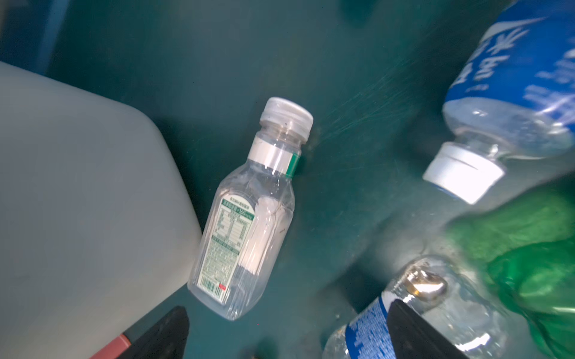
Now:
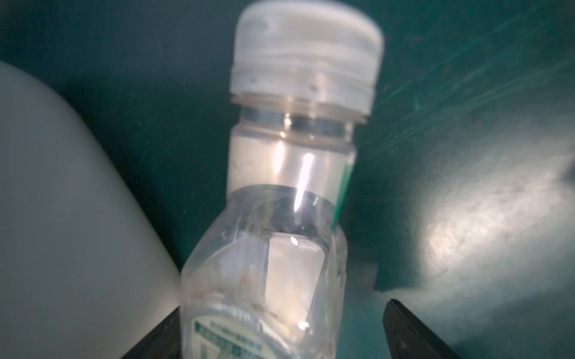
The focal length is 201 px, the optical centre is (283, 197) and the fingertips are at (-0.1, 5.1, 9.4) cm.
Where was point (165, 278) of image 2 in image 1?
[192, 228]
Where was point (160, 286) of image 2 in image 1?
[187, 234]
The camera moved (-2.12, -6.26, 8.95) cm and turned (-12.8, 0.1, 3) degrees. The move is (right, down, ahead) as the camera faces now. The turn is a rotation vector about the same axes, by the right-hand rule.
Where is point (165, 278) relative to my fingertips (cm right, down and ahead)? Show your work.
Match in image 1: (192, 228)
Lens distortion: small
With the camera's turn undone = (192, 228) rotated by (12.8, -0.1, -3) degrees = (193, 188)
Parallax in y = 188 − 278 = -90 px
Pixels from centre = 188 − 197 = -9 px
Depth = (focal length × move down − pixels from centre × move ahead) / parallax = (201 × (-6.26) − (-9) × 8.95) / (-90) = (-1258.26 − (-80.55)) / (-90) = -1177.71 / (-90) = 13.1 cm
Right of the camera ≈ -7.7 cm
Down from the camera ≈ 4.8 cm
Offset = (right, down, depth) − fingertips = (-7.7, 4.8, 13.1) − (-0.1, 5.1, 9.4) = (-7.6, -0.3, 3.7) cm
Between the fingers? no
